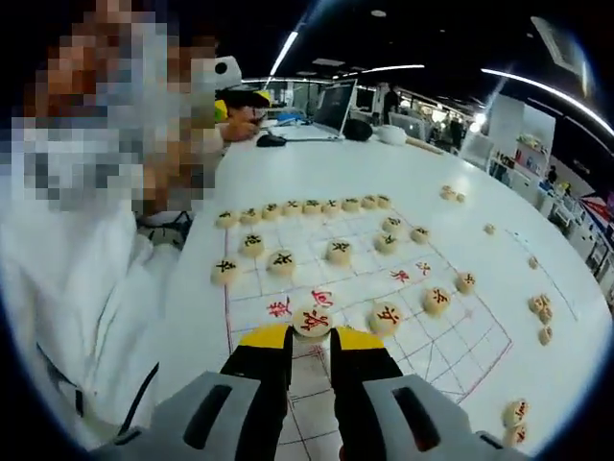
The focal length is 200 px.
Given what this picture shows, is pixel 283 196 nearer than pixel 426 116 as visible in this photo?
Yes

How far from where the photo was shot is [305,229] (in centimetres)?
25.0

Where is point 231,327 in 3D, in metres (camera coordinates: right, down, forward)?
(-0.063, 0.075, 0.141)

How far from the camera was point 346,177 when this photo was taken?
406 mm

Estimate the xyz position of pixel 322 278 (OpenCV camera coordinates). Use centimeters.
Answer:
(1.2, 4.3, 18.9)

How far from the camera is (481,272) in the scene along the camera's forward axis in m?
0.19

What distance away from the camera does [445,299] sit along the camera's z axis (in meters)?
0.15

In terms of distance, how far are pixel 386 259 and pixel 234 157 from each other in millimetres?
476

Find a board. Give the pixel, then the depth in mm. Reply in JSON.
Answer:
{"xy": [451, 351], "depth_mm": 119}

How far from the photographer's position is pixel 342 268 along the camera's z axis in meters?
0.20

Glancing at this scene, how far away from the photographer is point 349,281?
18.5 cm

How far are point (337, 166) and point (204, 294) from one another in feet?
1.31

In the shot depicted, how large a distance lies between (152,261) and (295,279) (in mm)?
245

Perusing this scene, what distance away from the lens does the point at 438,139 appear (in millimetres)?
3665

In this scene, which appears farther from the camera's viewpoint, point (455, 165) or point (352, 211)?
point (455, 165)

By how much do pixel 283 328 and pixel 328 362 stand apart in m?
0.06

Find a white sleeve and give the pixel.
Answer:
[86, 288]

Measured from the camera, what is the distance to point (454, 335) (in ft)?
0.43

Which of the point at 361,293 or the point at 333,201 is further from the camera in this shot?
the point at 333,201
